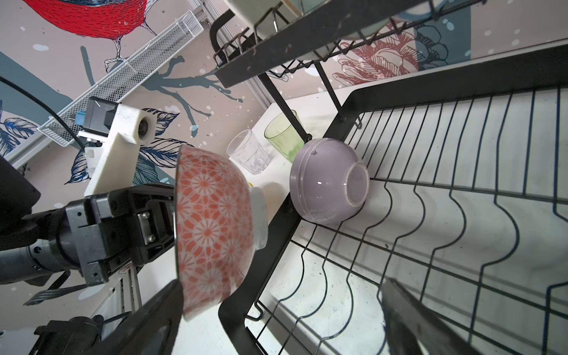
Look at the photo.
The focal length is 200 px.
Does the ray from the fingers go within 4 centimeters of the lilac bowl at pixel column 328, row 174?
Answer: No
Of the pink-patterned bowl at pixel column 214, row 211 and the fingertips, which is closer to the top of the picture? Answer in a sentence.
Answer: The pink-patterned bowl at pixel column 214, row 211 is closer to the top edge than the fingertips.
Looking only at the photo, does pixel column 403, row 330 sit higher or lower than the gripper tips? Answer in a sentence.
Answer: Pixel column 403, row 330 is lower in the photo.
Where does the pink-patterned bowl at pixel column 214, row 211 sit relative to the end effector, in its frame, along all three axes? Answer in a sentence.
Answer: For the jaws to reach the pink-patterned bowl at pixel column 214, row 211, they need to travel 3.8 centimeters left, 1.9 centimeters up and 3.2 centimeters forward.
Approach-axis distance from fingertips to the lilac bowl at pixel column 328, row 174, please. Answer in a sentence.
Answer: The fingertips would draw even with the lilac bowl at pixel column 328, row 174 after a forward move of 14.4 centimeters.
